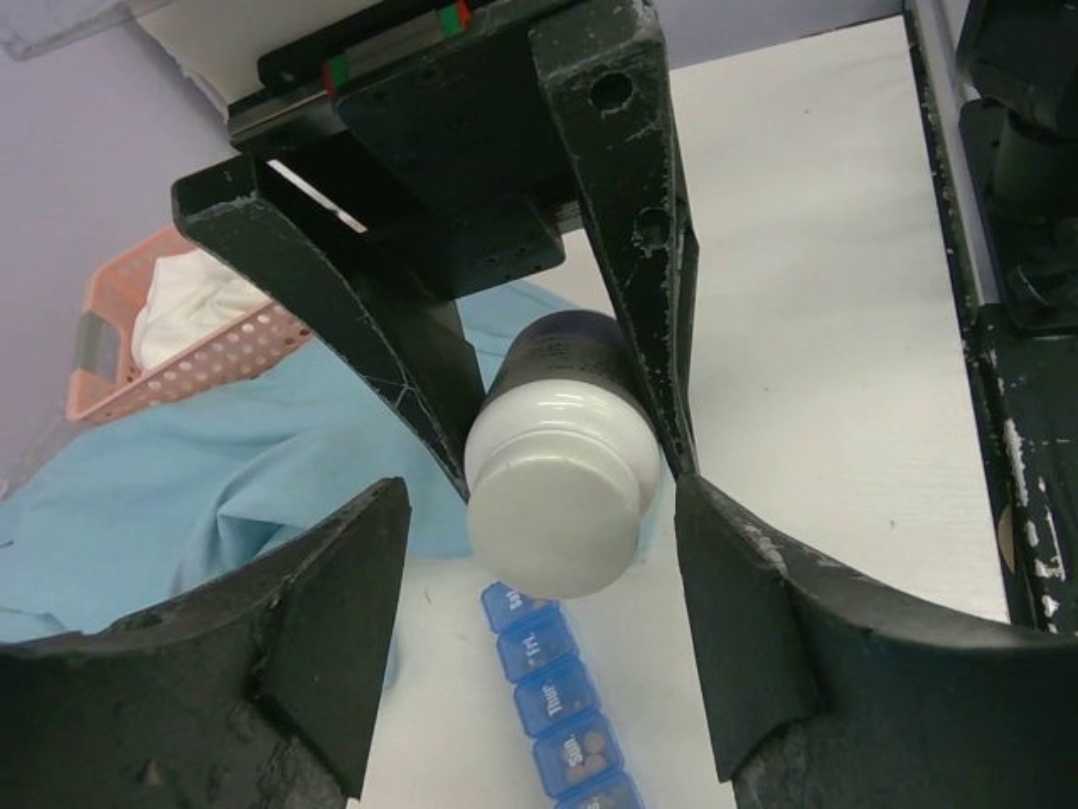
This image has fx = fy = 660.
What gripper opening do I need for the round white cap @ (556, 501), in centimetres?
3.7 centimetres, roughly.
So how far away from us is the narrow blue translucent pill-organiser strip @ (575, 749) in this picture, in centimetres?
Roughly 30.9 centimetres from the viewpoint.
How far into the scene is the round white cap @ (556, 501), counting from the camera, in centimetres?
Roughly 13.9 centimetres.
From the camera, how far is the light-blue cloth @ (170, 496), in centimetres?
Roughly 50.2 centimetres.
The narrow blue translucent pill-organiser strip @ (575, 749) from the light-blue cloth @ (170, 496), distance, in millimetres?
That's roughly 371 millimetres.
